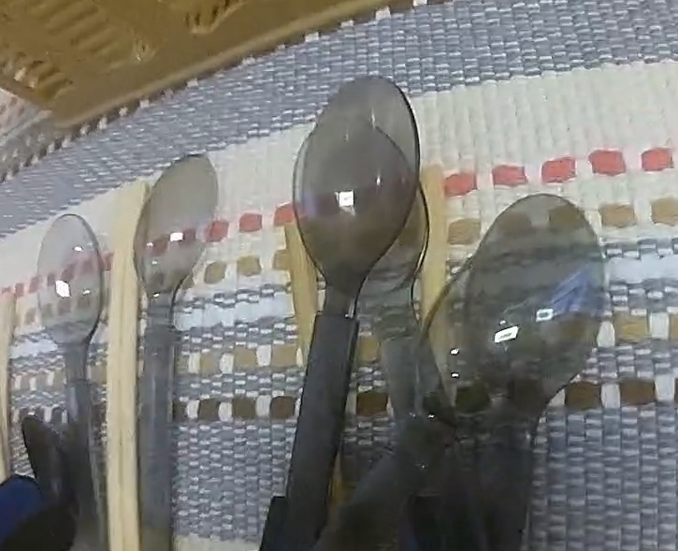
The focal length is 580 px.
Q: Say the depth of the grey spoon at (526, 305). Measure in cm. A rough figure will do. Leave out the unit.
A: 13
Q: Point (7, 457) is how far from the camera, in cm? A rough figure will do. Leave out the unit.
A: 20
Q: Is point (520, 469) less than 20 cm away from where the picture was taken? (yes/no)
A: yes
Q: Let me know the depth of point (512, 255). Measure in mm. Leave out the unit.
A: 136
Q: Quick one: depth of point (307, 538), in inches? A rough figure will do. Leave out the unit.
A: 5
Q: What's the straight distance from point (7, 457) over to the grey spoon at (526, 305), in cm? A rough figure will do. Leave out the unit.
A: 21
